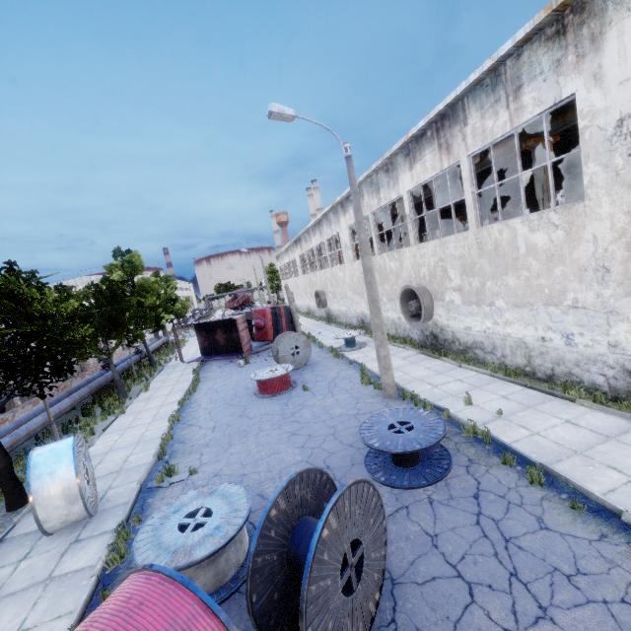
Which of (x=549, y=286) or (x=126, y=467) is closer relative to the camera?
(x=549, y=286)

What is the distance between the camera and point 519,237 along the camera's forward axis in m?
10.1

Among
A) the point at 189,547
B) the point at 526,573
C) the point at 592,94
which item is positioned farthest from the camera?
the point at 592,94

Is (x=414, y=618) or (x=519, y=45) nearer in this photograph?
(x=414, y=618)

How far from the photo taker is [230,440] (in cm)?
1069

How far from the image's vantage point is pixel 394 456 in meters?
7.52

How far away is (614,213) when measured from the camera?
754cm

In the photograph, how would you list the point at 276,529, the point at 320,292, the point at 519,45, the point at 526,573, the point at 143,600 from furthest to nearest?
the point at 320,292
the point at 519,45
the point at 526,573
the point at 276,529
the point at 143,600

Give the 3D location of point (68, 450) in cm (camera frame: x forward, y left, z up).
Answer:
(755, 591, -322)

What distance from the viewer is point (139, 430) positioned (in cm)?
1322

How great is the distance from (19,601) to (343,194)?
22.0 metres

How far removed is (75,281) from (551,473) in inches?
2470

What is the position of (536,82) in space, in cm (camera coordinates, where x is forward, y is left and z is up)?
(857, -601, 633)

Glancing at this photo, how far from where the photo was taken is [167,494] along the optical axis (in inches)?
327

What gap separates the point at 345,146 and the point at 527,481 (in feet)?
34.2

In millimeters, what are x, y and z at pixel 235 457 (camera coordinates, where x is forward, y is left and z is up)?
(9469, 2412, -4276)

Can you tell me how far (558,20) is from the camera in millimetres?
7777

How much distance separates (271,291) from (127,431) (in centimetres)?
6240

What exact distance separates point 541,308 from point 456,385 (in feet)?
12.3

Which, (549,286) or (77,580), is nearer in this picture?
(77,580)

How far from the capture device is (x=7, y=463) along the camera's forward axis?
29.4ft

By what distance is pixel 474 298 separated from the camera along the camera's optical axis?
493 inches

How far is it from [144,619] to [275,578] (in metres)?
1.71
